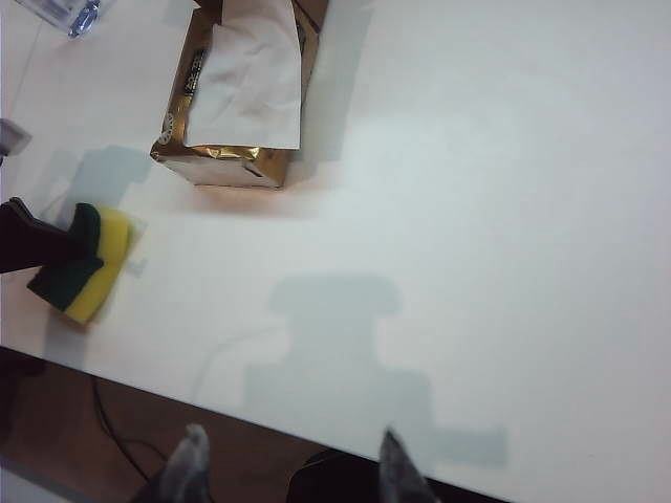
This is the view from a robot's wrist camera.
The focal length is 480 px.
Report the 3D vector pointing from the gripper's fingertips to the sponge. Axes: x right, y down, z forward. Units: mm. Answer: (-232, -5, 340)
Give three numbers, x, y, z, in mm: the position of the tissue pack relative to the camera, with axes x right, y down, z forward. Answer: (-104, -65, 367)
